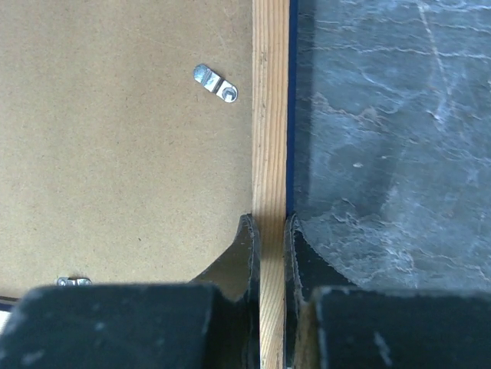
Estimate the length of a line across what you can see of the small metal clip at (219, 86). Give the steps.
Actual span: about 2.3 cm
Opposite edges: (194, 69), (235, 98)
Apparent span = sqrt((235 - 194)^2 + (98 - 69)^2) = 50 px
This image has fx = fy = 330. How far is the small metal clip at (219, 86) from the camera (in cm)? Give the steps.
Depth = focal length * actual span / apparent span = 330 * 2.3 / 50 = 15.2 cm
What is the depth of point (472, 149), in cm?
13.8
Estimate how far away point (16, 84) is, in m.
0.173
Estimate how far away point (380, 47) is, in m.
0.139
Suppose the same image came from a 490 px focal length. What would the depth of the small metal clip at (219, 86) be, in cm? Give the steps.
Depth = focal length * actual span / apparent span = 490 * 2.3 / 50 = 22.5 cm
